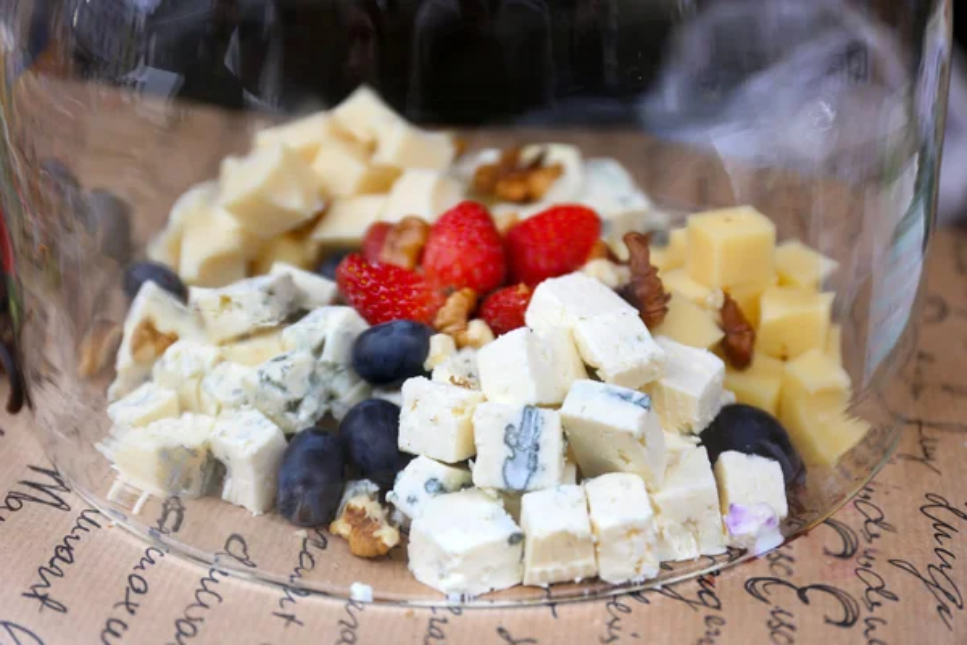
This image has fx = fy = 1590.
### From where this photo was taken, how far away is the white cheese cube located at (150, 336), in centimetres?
Its depth is about 39.2 centimetres.

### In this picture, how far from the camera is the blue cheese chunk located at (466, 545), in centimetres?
Maybe 32.9 centimetres.

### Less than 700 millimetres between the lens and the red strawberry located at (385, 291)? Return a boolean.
True

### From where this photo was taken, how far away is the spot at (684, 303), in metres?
I'd say 0.389 metres.

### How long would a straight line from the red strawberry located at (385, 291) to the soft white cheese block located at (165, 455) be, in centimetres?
Close to 6.9 centimetres.

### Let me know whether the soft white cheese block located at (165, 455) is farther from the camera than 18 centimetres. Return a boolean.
True

